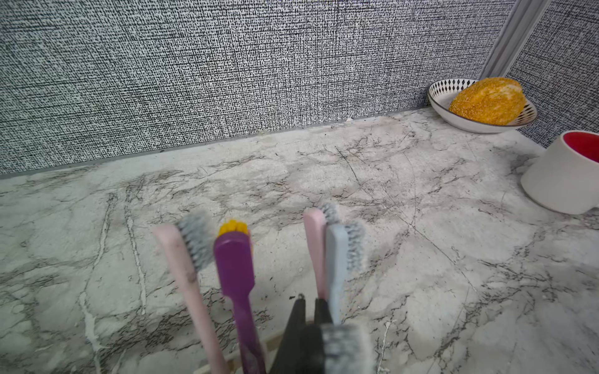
Operator: How far from the camera would you say point (133, 279) is?
Robot: I'd estimate 23.9 centimetres.
Operator: What's the depth to point (475, 136)?
Robot: 42.0 centimetres from the camera.
Operator: In this picture, how far from the camera is point (422, 298)?
Robot: About 22.6 centimetres from the camera.
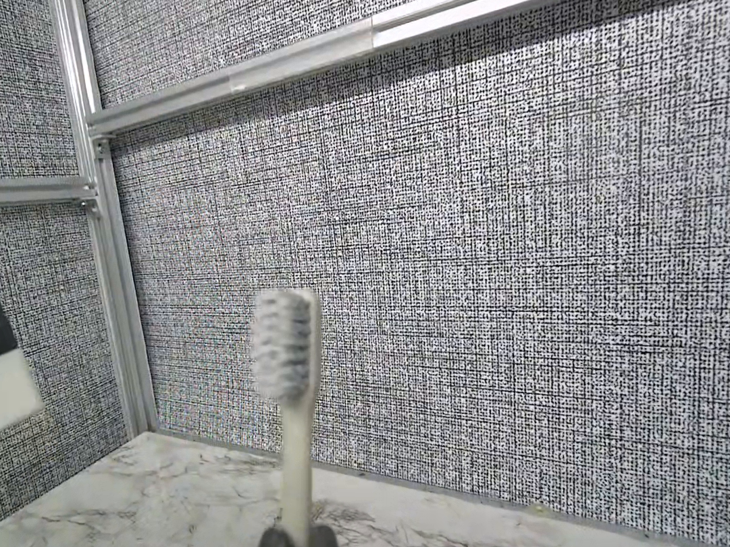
Operator: How far from the camera would you say point (511, 1) is?
Robot: I'd estimate 42.3 centimetres.
Operator: What's the depth to point (660, 272)?
Robot: 43.2 centimetres from the camera.
Operator: In this picture, how far from the camera is point (383, 541)?
Robot: About 46.1 centimetres from the camera.
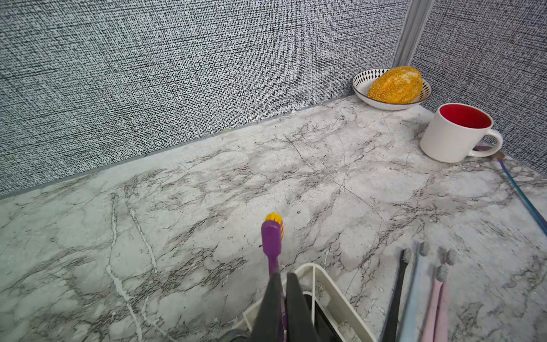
Operator: How far from the camera would you say point (361, 194) is?
Robot: I'd estimate 34.4 centimetres.
Operator: What's the depth to point (93, 146)?
Robot: 43.2 centimetres from the camera.
Operator: In this picture, how far from the camera is point (467, 25)?
Robot: About 44.8 centimetres from the camera.
